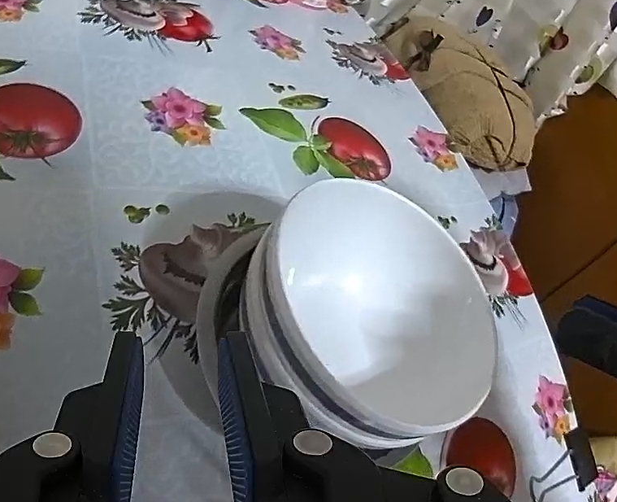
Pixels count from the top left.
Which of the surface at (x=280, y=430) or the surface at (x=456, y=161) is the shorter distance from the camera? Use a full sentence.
Depth-wise, of the surface at (x=280, y=430) and the surface at (x=456, y=161), the nearer is the surface at (x=280, y=430).
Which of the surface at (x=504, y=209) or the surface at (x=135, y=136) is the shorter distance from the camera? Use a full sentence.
Depth-wise, of the surface at (x=504, y=209) and the surface at (x=135, y=136), the nearer is the surface at (x=135, y=136).
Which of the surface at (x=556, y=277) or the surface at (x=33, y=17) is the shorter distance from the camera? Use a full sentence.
Depth-wise, of the surface at (x=556, y=277) and the surface at (x=33, y=17), the nearer is the surface at (x=33, y=17).
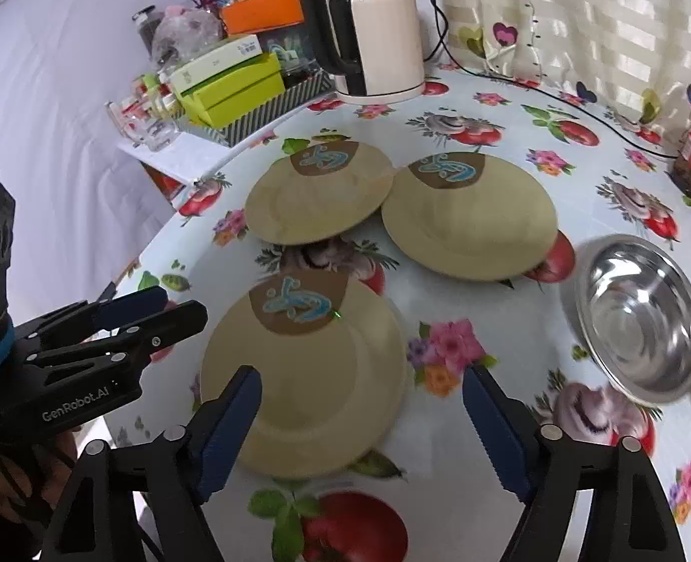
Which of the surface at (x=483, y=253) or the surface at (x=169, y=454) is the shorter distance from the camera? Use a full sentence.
Depth-wise, of the surface at (x=483, y=253) and the surface at (x=169, y=454), the nearer is the surface at (x=169, y=454).
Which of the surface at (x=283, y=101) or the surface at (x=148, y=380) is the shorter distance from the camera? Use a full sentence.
Depth-wise, of the surface at (x=283, y=101) and the surface at (x=148, y=380), the nearer is the surface at (x=148, y=380).
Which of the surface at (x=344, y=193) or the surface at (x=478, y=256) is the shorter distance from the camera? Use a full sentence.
Depth-wise, of the surface at (x=344, y=193) and the surface at (x=478, y=256), the nearer is the surface at (x=478, y=256).
